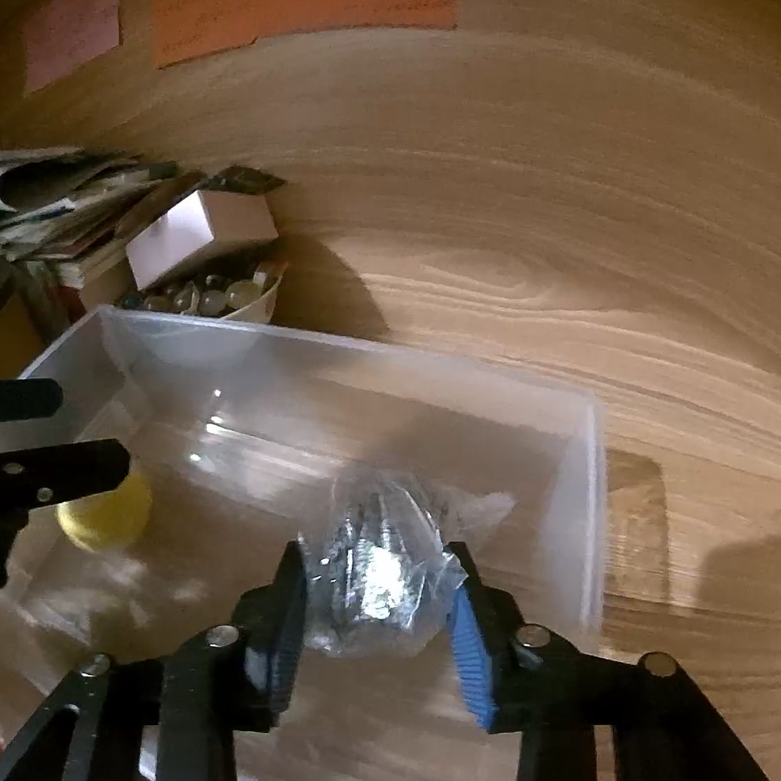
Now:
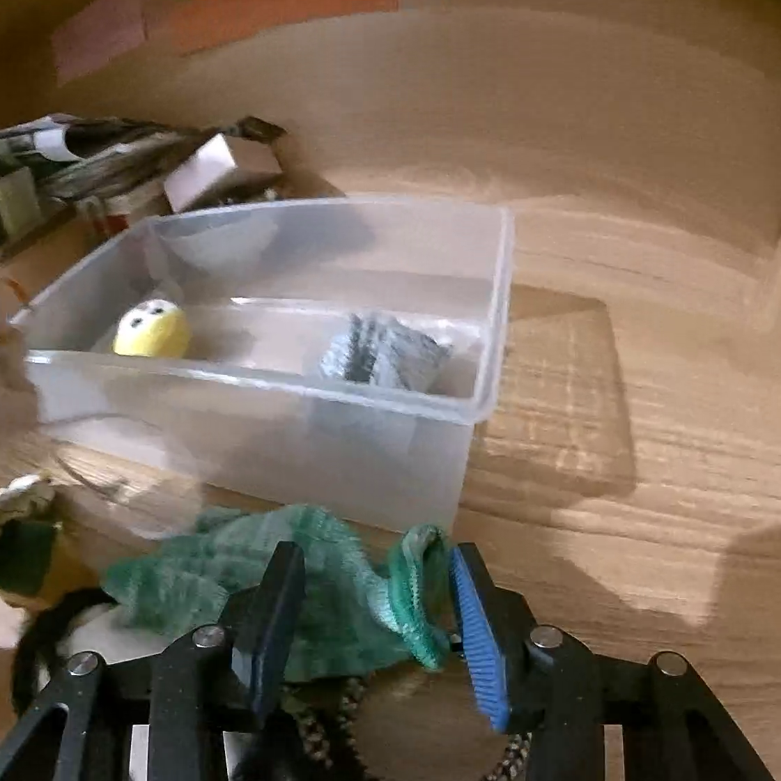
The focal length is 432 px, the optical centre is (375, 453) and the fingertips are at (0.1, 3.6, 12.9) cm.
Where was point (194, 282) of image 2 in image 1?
[163, 386]
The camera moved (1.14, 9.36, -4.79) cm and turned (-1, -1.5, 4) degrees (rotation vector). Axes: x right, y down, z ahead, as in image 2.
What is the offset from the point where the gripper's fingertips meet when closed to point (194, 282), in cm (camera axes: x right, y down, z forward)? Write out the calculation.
Match in image 1: (163, 386)
Lens distortion: too large to triangulate
Depth ~ 28.0 cm
Right of the camera ~ -13.4 cm
Down from the camera ~ -12.6 cm
From the fingertips = (right, down, depth) - fingertips = (-13.4, -12.6, 28.0) - (0.1, 3.6, 12.9) = (-13.5, -16.2, 15.1) cm
Between the fingers? no
